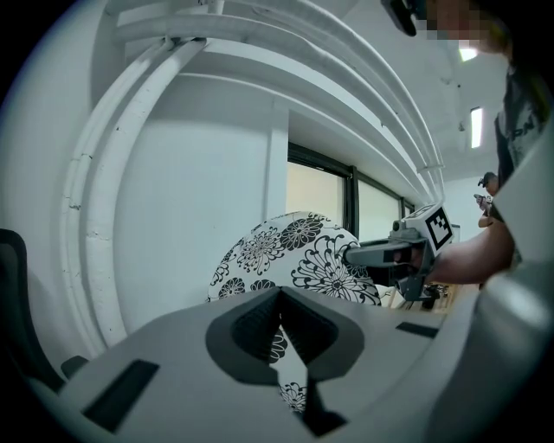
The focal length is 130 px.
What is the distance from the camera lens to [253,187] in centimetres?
56.9

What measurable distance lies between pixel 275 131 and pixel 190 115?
0.438m

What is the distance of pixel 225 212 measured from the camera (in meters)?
0.521

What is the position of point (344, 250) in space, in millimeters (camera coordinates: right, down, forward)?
(118, 49, 211)

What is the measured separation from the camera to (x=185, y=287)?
0.440 metres

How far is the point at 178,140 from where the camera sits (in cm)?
44.1

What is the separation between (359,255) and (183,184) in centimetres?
61.5

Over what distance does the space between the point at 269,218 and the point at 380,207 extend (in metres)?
1.811

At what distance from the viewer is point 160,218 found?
41.6 centimetres

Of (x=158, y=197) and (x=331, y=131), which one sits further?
(x=331, y=131)

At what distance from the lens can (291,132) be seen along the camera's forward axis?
0.866m

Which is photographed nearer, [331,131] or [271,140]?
[271,140]

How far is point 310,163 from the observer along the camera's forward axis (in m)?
1.036

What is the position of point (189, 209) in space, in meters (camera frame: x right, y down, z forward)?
(-0.351, -0.050, 0.464)

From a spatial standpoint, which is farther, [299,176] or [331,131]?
[299,176]

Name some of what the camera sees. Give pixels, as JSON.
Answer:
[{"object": "cushion", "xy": [294, 259]}]

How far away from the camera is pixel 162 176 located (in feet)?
1.375

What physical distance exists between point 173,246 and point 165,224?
0.091 metres
